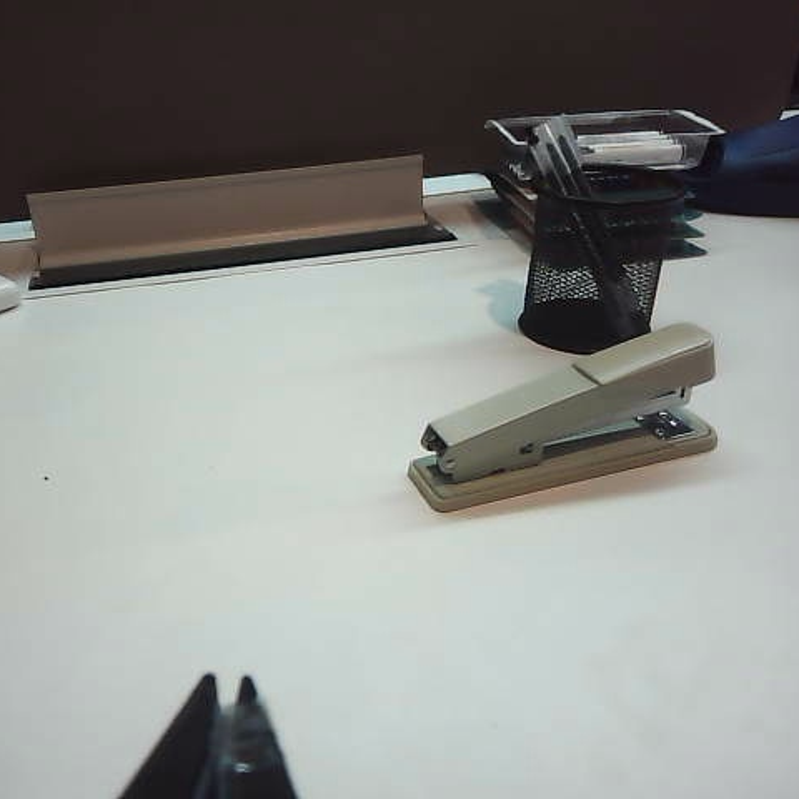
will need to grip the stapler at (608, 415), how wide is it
53 mm
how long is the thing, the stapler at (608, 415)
133 mm
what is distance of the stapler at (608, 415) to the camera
358 mm
